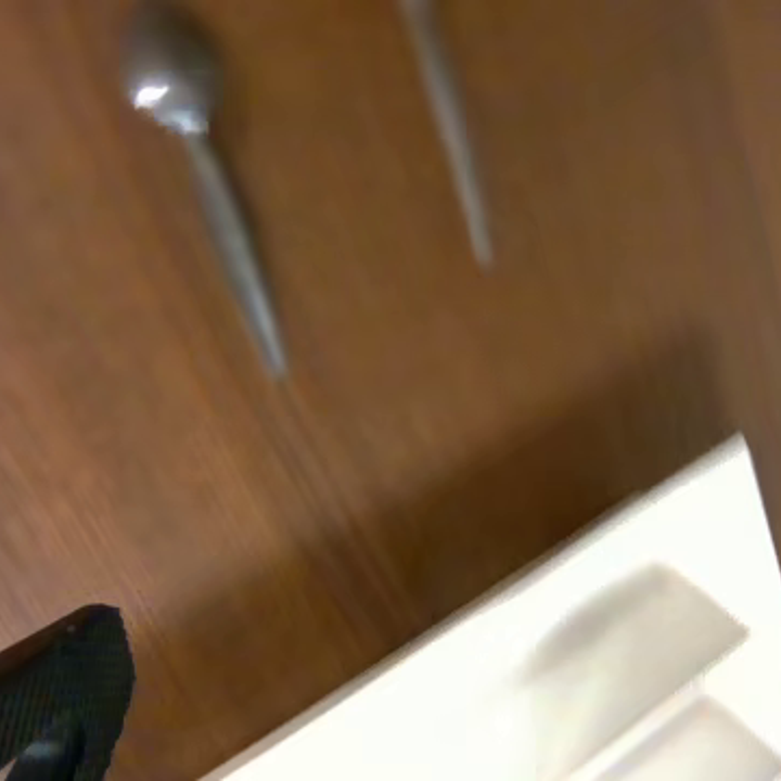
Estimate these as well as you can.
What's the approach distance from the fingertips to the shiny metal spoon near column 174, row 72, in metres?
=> The approach-axis offset between the TCP and the shiny metal spoon near column 174, row 72 is 0.190m.
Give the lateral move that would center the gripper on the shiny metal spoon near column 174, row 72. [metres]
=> The sideways correction needed to align the end effector with the shiny metal spoon near column 174, row 72 is 0.099m to the left.
